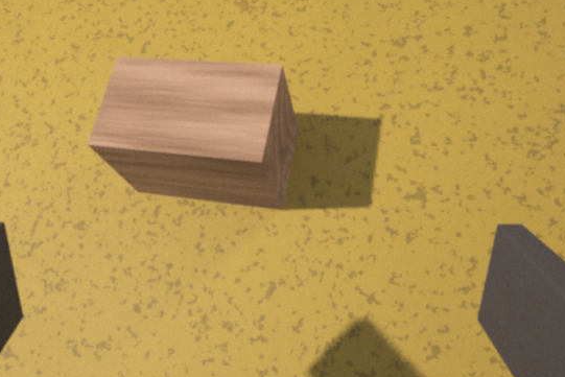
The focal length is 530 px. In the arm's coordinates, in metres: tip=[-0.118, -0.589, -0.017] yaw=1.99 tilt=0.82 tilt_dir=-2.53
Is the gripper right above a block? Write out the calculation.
Block: at (198, 130)
Going straight down, the gripper lands at: (295, 325)
Error right in the picture ≈ -0.024 m
Error up in the picture ≈ 0.055 m
Picture right, in the arm's axes = (cos(yaw), sin(yaw)) = (cos(1.99), sin(1.99)) = (-0.407, 0.913)
Picture up, in the arm's axes = (-sin(yaw), cos(yaw)) = (-0.913, -0.407)
Move = error right × picture right + error up × picture up = -0.024 × (-0.407, 0.913) + 0.055 × (-0.913, -0.407) = (-0.040, -0.044) m
Goal = tip + move = (-0.118, -0.589) + (-0.040, -0.044) = (-0.158, -0.633) m
Distance to move = √((-0.040)² + (-0.044)²) = 0.059 m
Lined up (within 0.02 m)? 0.059 ≥ 0.02, so no
